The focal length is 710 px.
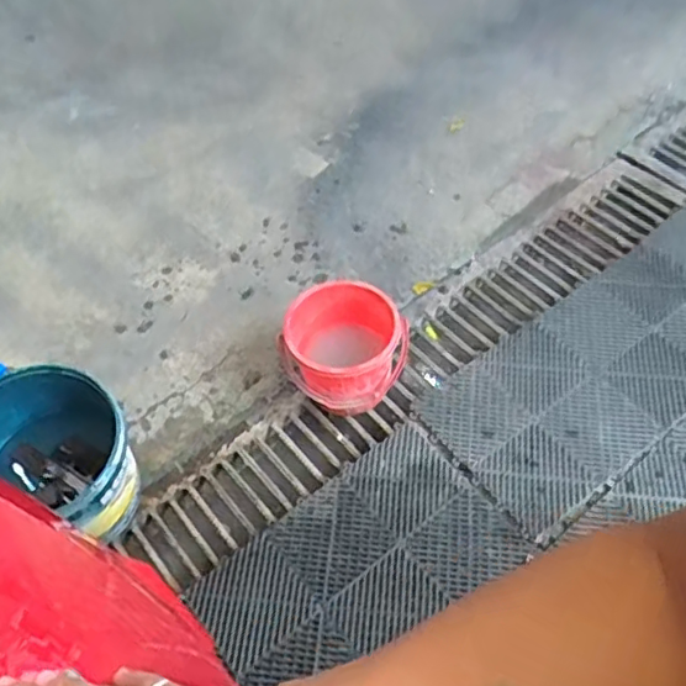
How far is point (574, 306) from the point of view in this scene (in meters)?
1.75

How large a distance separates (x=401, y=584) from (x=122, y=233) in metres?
1.25

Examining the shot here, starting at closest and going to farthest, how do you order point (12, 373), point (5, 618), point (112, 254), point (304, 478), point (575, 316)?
point (5, 618) → point (12, 373) → point (304, 478) → point (575, 316) → point (112, 254)

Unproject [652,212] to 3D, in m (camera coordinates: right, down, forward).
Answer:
(0.880, -0.371, 2.009)

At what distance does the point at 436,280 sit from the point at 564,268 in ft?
1.10

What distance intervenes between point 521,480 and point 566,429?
0.17 m

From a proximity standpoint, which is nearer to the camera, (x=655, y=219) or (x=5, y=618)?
(x=5, y=618)

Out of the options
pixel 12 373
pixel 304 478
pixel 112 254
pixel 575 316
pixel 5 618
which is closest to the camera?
pixel 5 618

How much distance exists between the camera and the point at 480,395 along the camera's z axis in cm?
161.1

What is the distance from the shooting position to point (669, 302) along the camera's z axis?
1.76 metres

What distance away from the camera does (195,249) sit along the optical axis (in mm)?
1980

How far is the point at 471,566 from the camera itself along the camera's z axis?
1.41 m

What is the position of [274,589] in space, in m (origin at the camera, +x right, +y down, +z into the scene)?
(-0.135, 0.487, 1.396)

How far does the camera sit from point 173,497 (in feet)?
5.08

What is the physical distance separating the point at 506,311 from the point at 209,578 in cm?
96.5

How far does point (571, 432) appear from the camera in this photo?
1550 mm

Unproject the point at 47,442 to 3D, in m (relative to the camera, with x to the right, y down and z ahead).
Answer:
(-0.596, 0.200, 1.423)

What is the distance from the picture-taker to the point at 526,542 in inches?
55.84

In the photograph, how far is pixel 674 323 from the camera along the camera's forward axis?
1727mm

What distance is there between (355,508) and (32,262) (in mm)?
1145

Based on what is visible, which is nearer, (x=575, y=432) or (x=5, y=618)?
(x=5, y=618)

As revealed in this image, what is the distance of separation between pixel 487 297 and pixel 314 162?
0.71 metres
